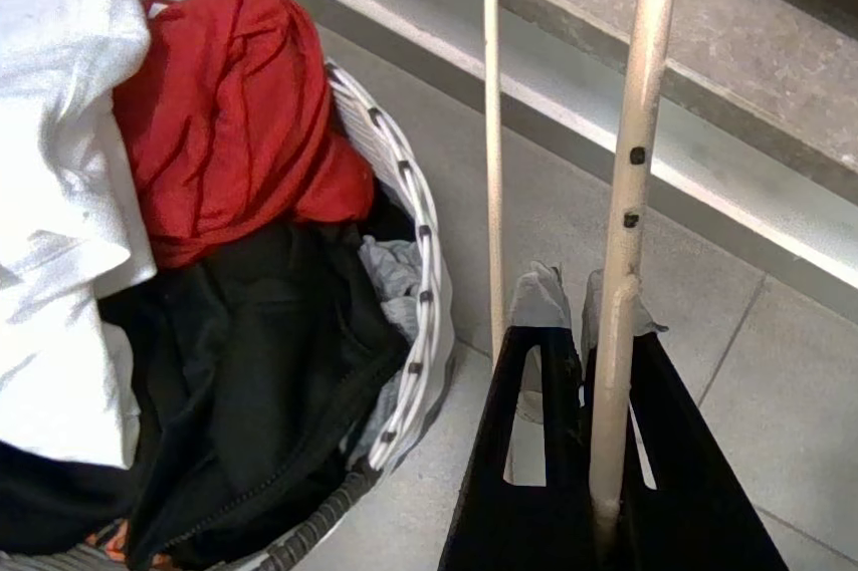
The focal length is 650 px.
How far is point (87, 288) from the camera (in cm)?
30.0
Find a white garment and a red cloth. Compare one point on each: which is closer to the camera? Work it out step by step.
White garment: pixel (9, 25), depth ≈ 28.3 cm
Red cloth: pixel (241, 156), depth ≈ 34.0 cm
Compare the depths: 28.3 < 34.0
Closer to the camera: white garment
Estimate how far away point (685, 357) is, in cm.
69.0
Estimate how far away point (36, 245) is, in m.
0.272
